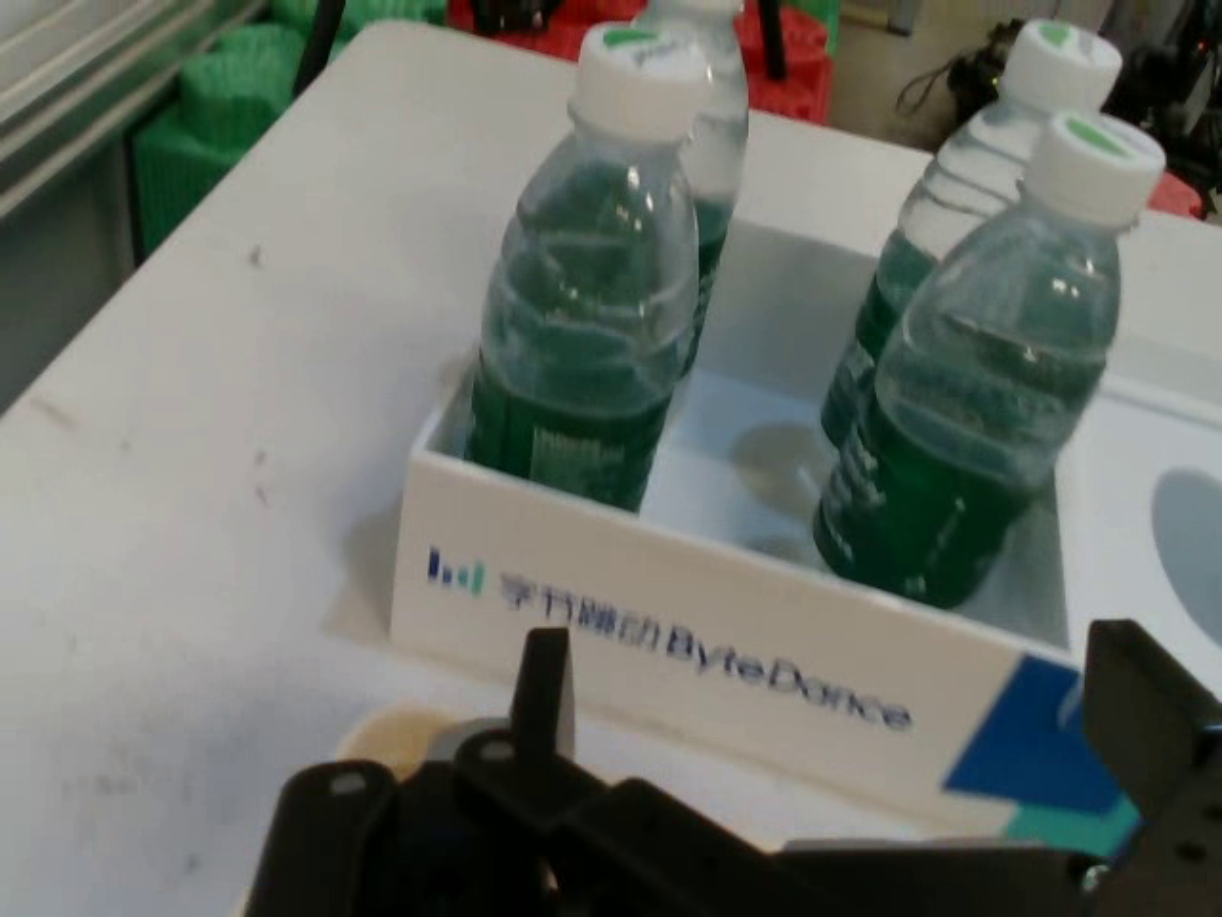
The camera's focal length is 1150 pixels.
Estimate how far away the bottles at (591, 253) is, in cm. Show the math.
True size ≈ 5.5 cm
Opposite edges: (505, 232), (698, 280)
Size in pixels = sqrt((698 - 505)^2 + (280 - 232)^2) = 199 px
Distance from the camera = focal length * true size / size in pixels = 1150 * 5.5 / 199 = 31.8 cm
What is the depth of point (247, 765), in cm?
33.5
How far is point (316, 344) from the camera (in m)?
0.488
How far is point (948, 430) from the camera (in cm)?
33.5
